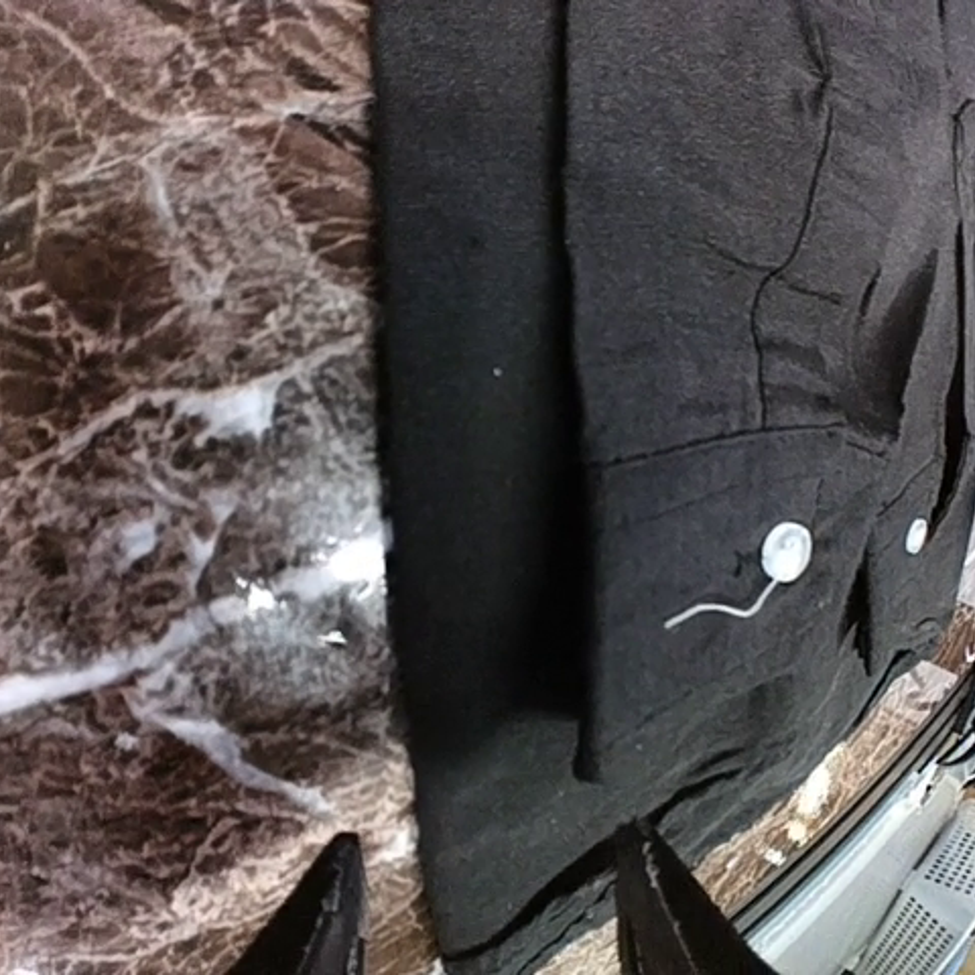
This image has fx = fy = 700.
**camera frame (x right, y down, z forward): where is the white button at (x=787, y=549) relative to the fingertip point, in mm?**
[58, -42, 34]

